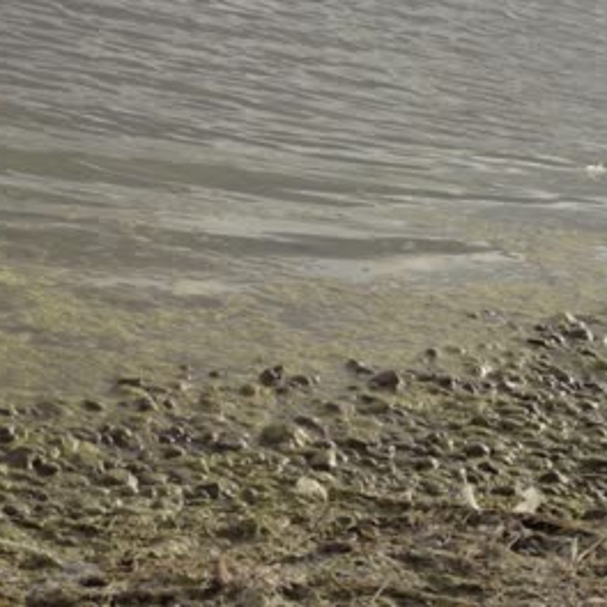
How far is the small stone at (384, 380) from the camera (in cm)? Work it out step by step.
Edge pixels: (368, 380), (404, 383)
Actual size ≈ 13.7 cm
Size in the image = sqrt((404 - 368)^2 + (383 - 380)^2) = 36 px
Focal length ≈ 1460 px
Depth = focal length * actual size / size in the image = 1460 * 13.7 / 36 = 555.6 cm
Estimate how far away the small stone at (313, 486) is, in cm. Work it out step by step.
Edge pixels: (294, 483), (329, 495)
Actual size ≈ 11.3 cm
Size in the image = sqrt((329 - 294)^2 + (495 - 483)^2) = 37 px
Depth = focal length * actual size / size in the image = 1460 * 11.3 / 37 = 445.9 cm
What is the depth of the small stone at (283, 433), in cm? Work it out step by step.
Edge pixels: (258, 437), (309, 437)
Actual size ≈ 16.7 cm
Size in the image = 309 - 258 = 51 px
Depth = focal length * actual size / size in the image = 1460 * 16.7 / 51 = 478.1 cm
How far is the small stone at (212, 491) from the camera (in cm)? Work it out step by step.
Edge pixels: (194, 491), (230, 491)
Actual size ≈ 10.9 cm
Size in the image = 230 - 194 = 36 px
Depth = focal length * actual size / size in the image = 1460 * 10.9 / 36 = 442.1 cm
